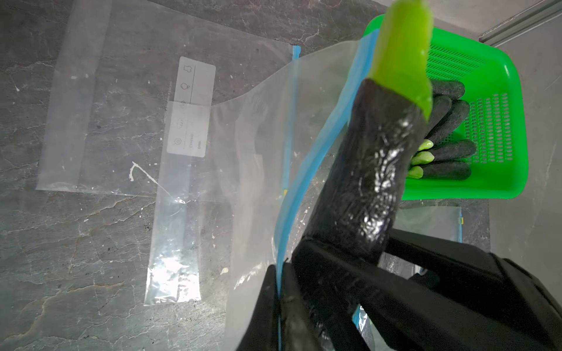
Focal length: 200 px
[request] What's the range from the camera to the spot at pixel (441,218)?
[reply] 0.428 m from the camera.
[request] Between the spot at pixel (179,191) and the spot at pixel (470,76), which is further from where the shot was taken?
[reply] I think the spot at pixel (470,76).
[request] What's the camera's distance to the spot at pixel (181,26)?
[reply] It's 0.306 m away.
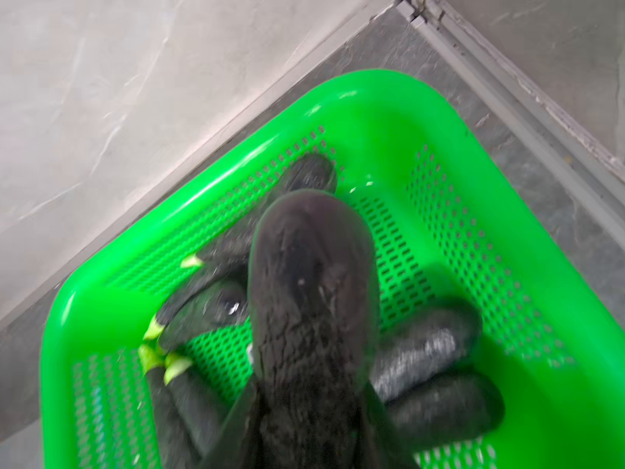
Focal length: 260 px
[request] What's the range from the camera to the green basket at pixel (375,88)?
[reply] 0.167 m from the camera.
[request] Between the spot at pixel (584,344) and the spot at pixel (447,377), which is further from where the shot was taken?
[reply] I think the spot at pixel (447,377).
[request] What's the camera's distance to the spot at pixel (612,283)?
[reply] It's 0.184 m away.
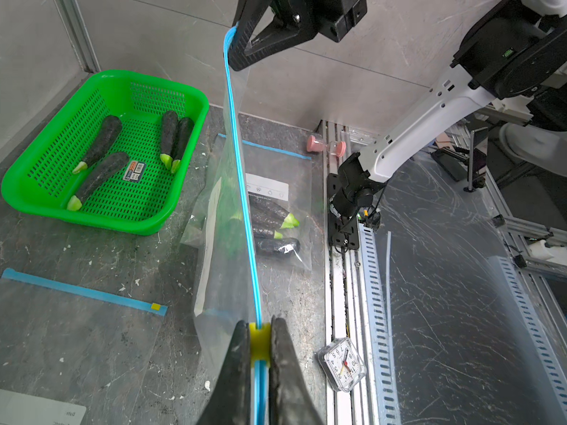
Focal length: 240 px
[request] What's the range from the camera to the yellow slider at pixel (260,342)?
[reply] 0.084 m from the camera.
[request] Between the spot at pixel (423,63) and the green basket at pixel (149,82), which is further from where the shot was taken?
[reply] I think the spot at pixel (423,63).
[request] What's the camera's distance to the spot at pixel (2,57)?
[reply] It's 0.428 m away.
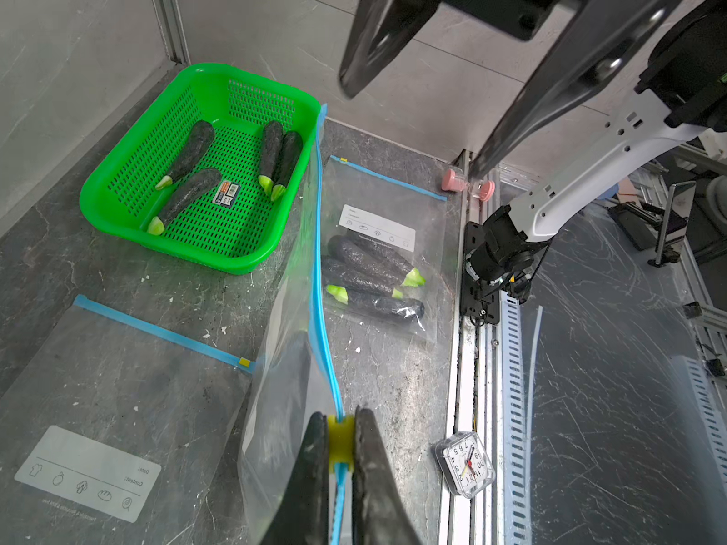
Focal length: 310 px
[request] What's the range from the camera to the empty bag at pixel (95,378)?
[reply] 0.370 m from the camera.
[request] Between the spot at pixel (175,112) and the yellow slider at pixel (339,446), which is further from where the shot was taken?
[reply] I think the spot at pixel (175,112).
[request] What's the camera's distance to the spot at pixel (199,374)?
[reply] It's 0.405 m away.
